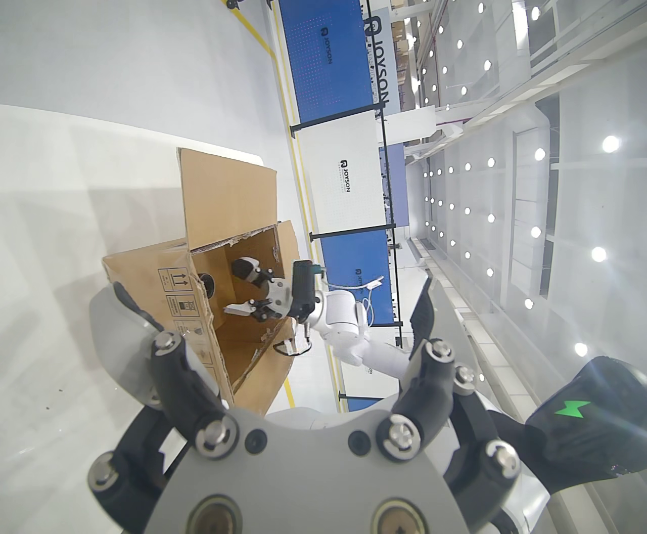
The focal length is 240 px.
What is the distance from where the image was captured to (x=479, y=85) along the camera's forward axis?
465.5 cm

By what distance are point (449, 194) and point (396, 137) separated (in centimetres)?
289.9

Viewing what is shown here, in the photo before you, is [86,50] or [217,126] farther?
[217,126]

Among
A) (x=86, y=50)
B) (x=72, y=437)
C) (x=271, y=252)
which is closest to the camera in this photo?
(x=72, y=437)

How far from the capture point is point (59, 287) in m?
0.29

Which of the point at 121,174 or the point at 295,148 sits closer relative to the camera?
the point at 121,174

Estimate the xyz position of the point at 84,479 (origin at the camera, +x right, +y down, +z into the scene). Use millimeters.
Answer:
(-306, 283, 290)

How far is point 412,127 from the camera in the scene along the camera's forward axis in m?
4.73

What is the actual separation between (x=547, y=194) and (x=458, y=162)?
9.056ft

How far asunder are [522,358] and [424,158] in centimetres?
563.0

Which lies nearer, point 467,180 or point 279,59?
point 279,59

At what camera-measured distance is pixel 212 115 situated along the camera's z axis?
158.6 centimetres

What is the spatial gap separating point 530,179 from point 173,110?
5.75 meters

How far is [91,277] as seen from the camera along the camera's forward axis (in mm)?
329

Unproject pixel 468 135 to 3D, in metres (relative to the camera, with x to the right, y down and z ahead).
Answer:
(3.913, -3.331, 5.725)

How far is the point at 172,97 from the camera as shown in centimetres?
125.9

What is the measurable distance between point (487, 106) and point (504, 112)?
15.81 inches

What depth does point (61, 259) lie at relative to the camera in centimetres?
29.4

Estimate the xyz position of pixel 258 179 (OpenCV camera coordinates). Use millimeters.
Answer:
(-96, -171, 450)

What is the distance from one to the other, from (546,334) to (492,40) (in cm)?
553.5

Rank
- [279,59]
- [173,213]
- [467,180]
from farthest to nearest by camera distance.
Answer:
[467,180] > [279,59] > [173,213]

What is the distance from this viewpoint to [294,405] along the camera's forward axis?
2.51 m

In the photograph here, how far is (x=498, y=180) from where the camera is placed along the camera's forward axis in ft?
16.42
